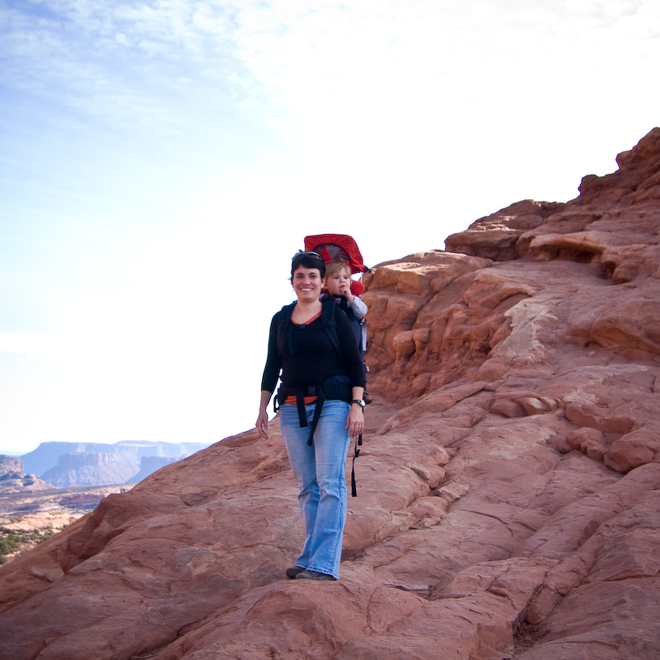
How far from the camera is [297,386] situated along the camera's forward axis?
4387mm

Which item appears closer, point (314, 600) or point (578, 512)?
point (314, 600)

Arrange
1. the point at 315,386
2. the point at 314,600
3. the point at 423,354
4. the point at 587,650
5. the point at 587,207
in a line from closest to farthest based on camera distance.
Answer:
the point at 587,650 < the point at 314,600 < the point at 315,386 < the point at 423,354 < the point at 587,207

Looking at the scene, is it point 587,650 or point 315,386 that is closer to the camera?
point 587,650

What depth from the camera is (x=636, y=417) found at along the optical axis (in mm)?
7305

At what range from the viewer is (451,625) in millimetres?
3574

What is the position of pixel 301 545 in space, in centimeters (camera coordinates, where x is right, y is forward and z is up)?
(-25, 514, -196)

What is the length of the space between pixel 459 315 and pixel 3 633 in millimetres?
9518

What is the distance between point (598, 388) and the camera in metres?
8.13

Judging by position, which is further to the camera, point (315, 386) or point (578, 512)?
point (578, 512)

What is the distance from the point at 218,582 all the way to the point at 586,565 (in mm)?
2958

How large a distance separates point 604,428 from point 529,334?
284cm

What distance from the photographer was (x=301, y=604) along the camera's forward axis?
363 cm

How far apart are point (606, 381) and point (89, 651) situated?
736 centimetres

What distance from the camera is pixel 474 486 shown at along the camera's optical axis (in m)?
6.59

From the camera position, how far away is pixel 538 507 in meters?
6.00

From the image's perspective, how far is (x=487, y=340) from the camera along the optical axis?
439 inches

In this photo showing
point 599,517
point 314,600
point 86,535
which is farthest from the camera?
point 86,535

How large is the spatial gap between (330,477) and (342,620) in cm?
95

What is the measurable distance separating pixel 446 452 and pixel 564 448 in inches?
59.1

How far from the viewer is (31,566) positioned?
6953mm

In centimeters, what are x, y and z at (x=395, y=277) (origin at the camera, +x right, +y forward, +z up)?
(158, 1380, 128)

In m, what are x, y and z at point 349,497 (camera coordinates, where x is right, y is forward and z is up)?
(0.21, 6.11, -1.80)
